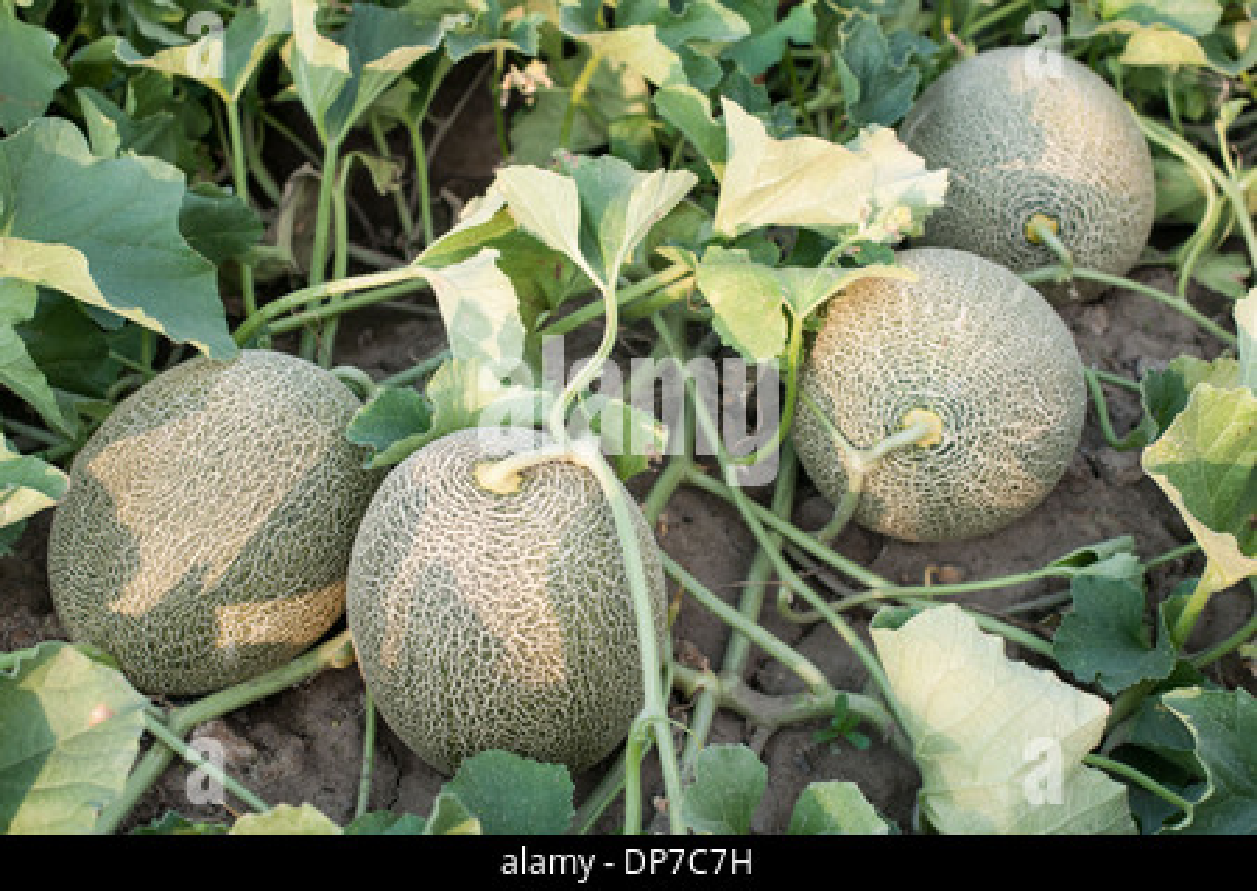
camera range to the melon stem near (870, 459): 43.9 inches
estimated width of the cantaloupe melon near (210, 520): 6.0 inches
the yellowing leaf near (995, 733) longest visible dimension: 5.5 inches
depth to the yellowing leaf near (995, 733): 37.1 inches
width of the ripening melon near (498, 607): 5.9 inches
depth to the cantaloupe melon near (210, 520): 40.6 inches
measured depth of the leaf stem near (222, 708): 41.8 inches
